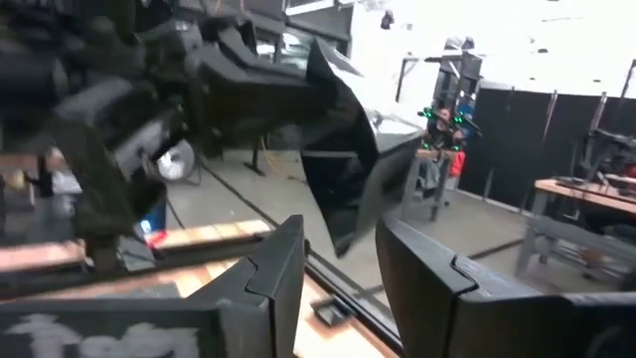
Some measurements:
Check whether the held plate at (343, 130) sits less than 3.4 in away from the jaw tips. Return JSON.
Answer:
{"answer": true}
